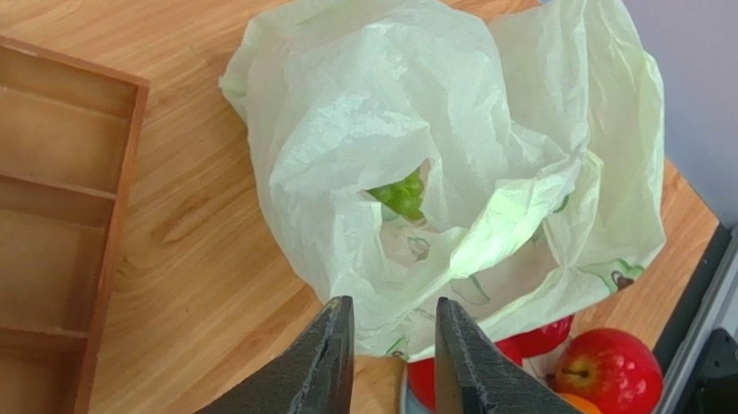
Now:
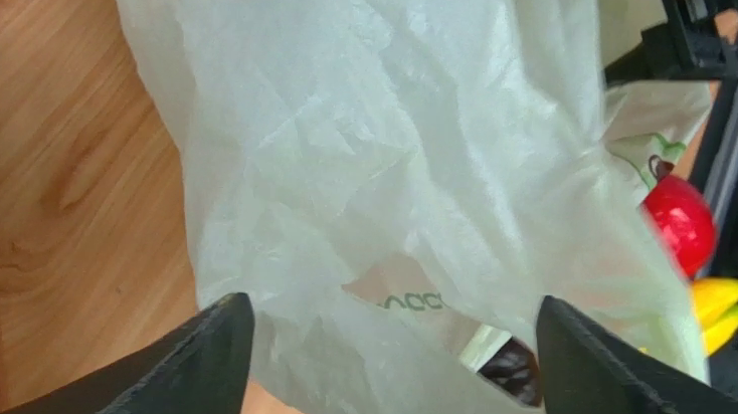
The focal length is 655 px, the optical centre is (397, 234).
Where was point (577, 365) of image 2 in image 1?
on the gripper
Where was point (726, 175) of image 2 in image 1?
[687, 357]
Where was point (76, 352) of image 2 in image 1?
[146, 344]
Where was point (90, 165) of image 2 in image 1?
[192, 218]
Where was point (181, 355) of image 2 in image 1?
on the gripper
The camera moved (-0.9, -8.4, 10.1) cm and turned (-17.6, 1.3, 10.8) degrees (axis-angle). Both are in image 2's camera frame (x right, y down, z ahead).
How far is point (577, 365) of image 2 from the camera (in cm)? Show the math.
Same point in image 1: it moves with the camera, so can't triangulate
Depth by eye ≈ 11.7 cm
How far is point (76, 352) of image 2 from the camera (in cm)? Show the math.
Same point in image 1: (146, 344)
Lens distortion: small
With the camera's turn undone = (146, 344) rotated by (17.6, -1.3, -10.8) degrees = (139, 189)
Parallax in y = 189 − 352 = -163 px
Pixels from centre = 189 − 234 = -45 px
Depth = (focal length × move down − pixels from centre × move ahead) ÷ parallax = (655 × (-8.4) − (-45) × 10.1) ÷ (-163) = (-5502 − (-454.5)) ÷ (-163) = -5047.5 ÷ (-163) = 31.0 cm
